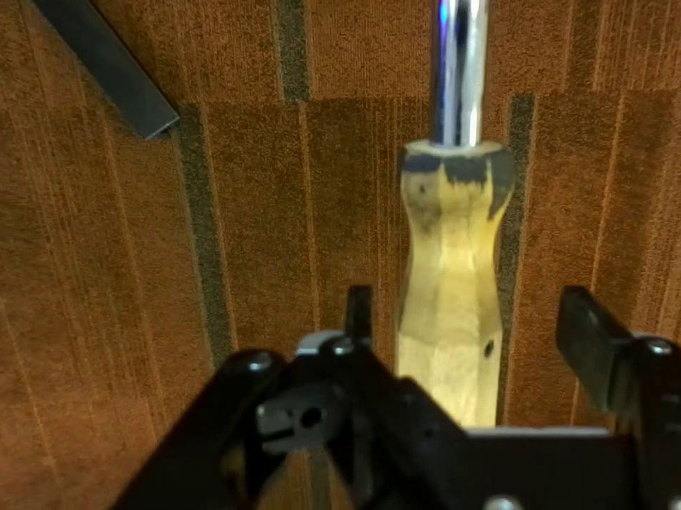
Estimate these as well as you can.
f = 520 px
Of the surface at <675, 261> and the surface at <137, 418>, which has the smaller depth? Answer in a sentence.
Between the surface at <675, 261> and the surface at <137, 418>, the one more in the foreground is the surface at <675, 261>.
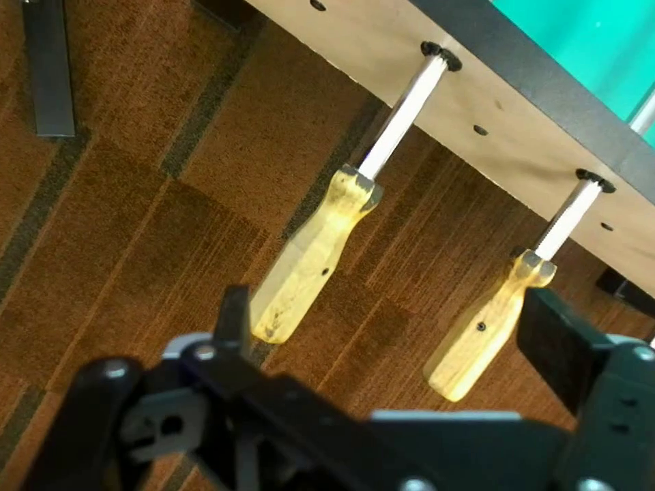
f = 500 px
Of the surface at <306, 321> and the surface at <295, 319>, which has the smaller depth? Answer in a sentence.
Between the surface at <306, 321> and the surface at <295, 319>, the one more in the foreground is the surface at <295, 319>.
